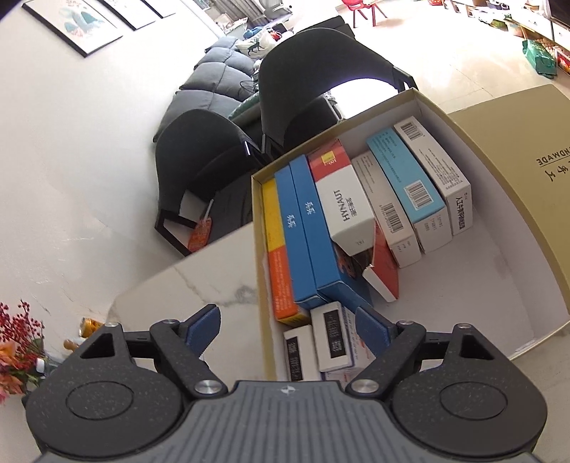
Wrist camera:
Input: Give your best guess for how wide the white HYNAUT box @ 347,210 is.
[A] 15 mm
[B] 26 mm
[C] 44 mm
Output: [C]
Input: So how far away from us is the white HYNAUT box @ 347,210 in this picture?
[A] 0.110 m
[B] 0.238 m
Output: [B]
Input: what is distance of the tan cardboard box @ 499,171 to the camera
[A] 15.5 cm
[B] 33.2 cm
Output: [A]
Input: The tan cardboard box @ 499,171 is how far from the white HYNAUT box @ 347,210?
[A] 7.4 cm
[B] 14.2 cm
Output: [B]
